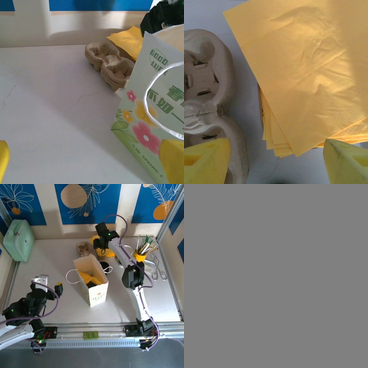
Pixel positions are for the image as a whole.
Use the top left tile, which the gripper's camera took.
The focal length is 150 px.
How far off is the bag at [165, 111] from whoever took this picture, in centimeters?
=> Depth: 22 centimeters.
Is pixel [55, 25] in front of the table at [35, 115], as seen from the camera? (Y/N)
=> N
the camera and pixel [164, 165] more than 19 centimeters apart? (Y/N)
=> N
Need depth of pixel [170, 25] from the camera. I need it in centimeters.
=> Its depth is about 35 centimeters.
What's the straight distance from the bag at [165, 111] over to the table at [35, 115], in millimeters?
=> 309 millimeters
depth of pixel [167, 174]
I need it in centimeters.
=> The depth is 9 centimeters.
